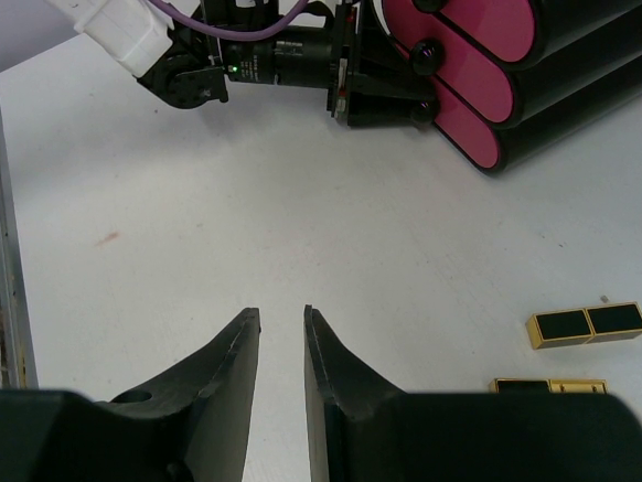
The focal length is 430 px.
Input: how far left or right do the fingers have to go to be in line with the round black knob at (427, 55)
A: right 0.11 m
B: left 0.11 m
Output: A: right 0.11 m
